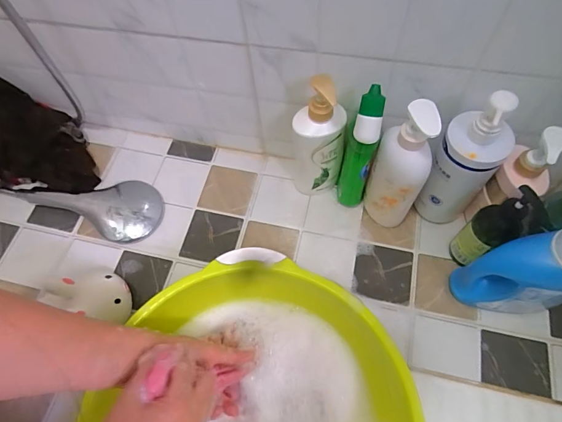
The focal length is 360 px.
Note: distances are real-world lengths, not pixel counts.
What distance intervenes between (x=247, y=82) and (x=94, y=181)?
14.79 inches

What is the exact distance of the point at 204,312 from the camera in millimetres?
516

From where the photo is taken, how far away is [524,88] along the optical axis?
0.47 meters

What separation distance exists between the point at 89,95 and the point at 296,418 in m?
0.67

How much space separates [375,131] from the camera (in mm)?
472

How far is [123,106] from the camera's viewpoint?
70.7cm

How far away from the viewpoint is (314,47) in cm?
48.2

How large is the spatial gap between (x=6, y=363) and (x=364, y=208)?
1.778 feet

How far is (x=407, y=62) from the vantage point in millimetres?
470

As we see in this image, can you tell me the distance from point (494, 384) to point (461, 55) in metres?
0.46

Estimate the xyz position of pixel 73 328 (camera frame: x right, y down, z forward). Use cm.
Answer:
(-19.2, 10.9, 33.6)

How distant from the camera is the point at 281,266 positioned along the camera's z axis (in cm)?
46.5

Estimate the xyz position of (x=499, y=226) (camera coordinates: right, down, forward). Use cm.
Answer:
(29.5, 2.0, 49.1)

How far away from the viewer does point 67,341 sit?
33.0 cm

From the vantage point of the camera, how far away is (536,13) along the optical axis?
393 mm

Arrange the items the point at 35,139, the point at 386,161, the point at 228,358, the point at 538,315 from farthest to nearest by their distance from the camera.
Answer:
the point at 35,139, the point at 538,315, the point at 386,161, the point at 228,358

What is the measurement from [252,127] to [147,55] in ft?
0.68

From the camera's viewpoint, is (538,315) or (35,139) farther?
(35,139)

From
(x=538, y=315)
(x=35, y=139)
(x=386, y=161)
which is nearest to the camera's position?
(x=386, y=161)

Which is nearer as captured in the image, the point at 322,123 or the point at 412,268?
the point at 322,123

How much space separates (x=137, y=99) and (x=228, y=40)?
0.26 m

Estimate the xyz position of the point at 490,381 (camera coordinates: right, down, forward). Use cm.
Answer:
(30.4, 24.6, 52.7)
